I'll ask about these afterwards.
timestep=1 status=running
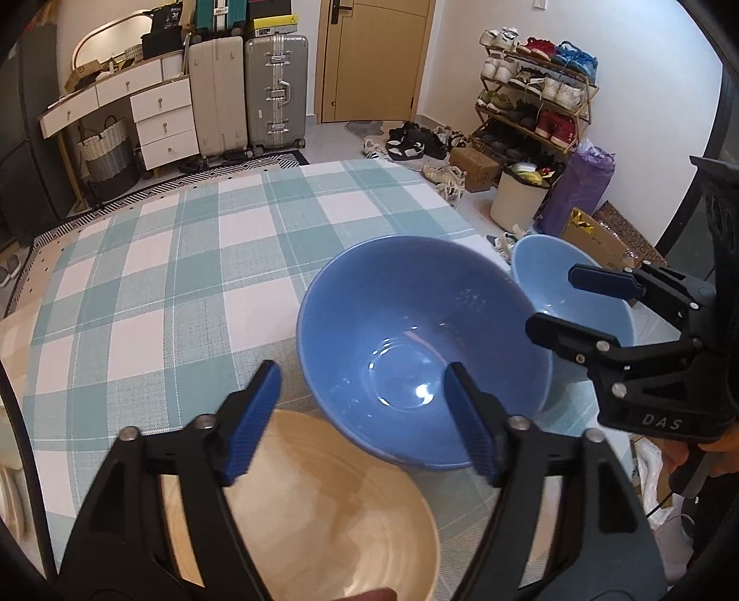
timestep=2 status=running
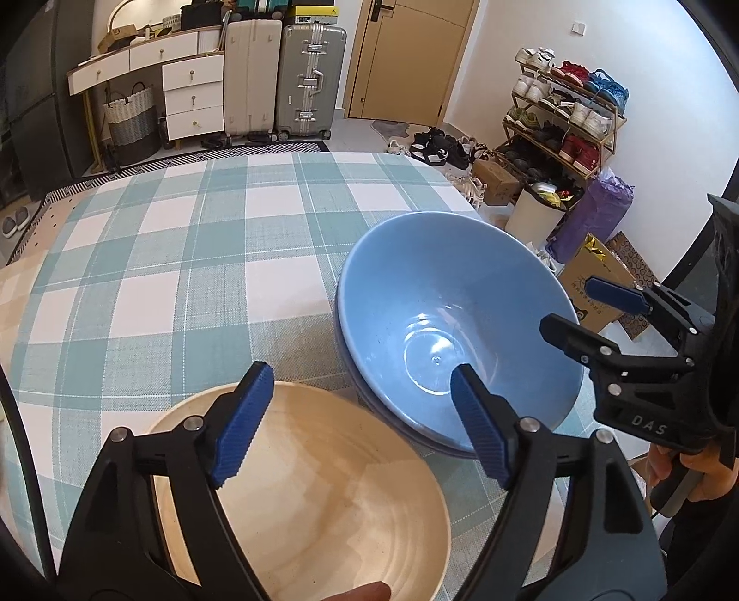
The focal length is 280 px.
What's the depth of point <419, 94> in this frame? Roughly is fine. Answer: Looks like 2238 mm.
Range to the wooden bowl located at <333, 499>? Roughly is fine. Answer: 168 mm.
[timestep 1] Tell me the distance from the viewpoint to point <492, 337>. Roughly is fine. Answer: Looks like 241 mm.
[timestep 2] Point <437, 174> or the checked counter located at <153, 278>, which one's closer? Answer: The closer one is the checked counter located at <153, 278>.
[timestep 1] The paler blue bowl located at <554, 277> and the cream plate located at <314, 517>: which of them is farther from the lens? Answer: The paler blue bowl is further.
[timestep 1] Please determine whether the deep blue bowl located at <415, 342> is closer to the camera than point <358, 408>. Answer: nope
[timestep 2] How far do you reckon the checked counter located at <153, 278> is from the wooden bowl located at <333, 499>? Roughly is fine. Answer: About 290 mm.
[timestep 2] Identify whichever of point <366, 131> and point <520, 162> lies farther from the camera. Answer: Looks like point <366, 131>.
